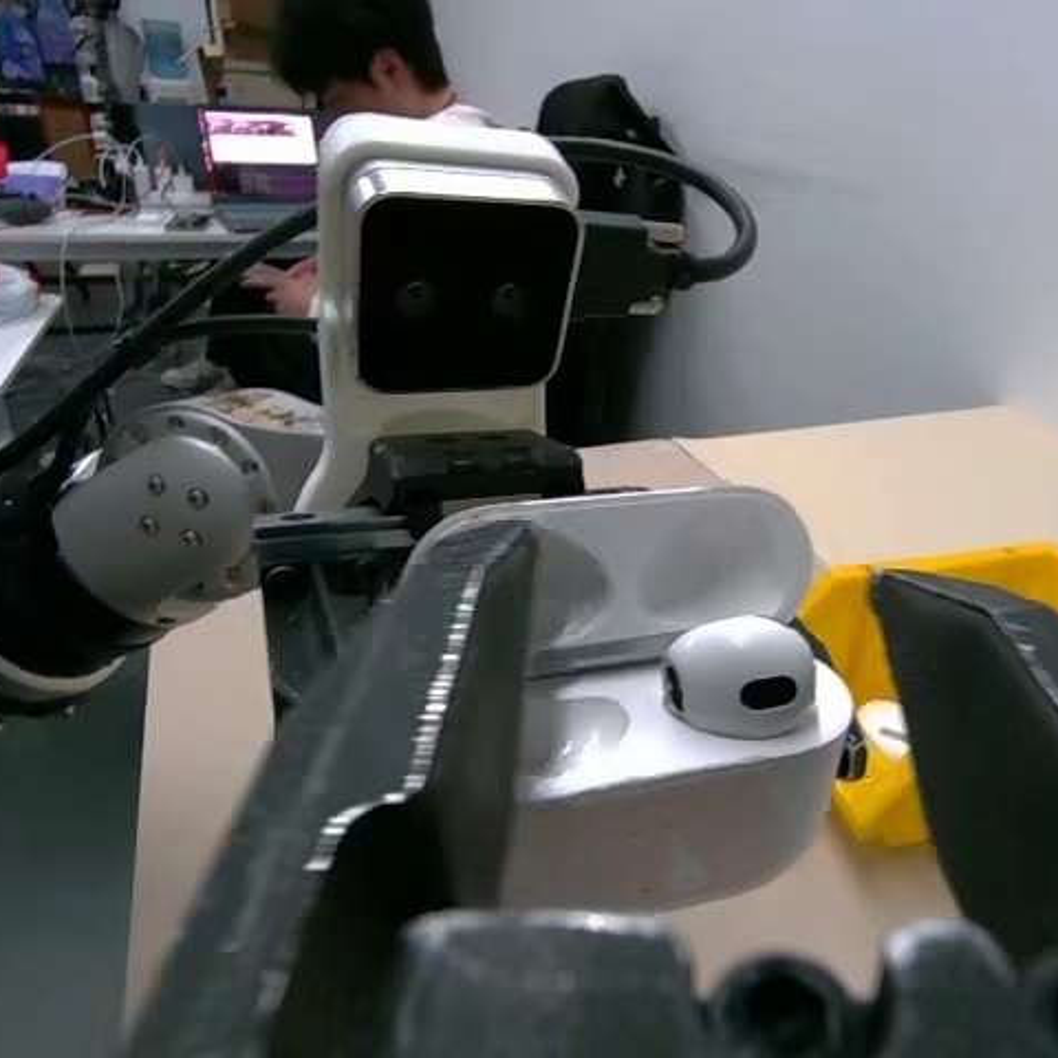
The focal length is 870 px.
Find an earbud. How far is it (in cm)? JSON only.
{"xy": [739, 673], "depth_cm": 10.5}
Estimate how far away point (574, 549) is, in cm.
11.3
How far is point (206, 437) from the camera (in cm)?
22.8
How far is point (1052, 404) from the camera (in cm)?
80.4
